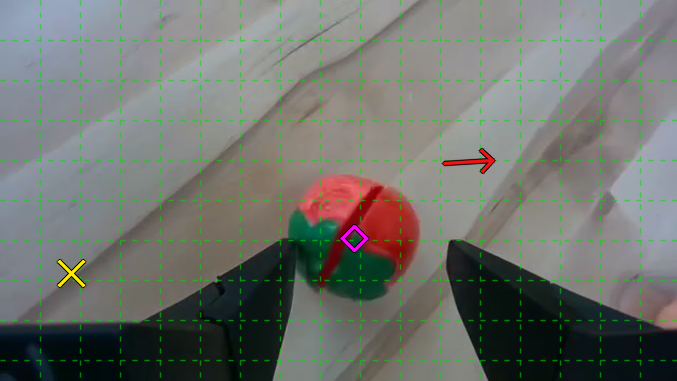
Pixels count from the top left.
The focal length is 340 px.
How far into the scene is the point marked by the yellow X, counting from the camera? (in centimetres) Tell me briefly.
Roughly 11.5 centimeters.
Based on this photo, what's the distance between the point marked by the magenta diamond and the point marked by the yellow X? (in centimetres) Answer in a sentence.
It comes to 9.7 centimeters.
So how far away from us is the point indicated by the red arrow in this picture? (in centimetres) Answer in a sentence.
It's about 16.9 centimeters away.
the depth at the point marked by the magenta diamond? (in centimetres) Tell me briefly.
10.5 centimeters from the camera.
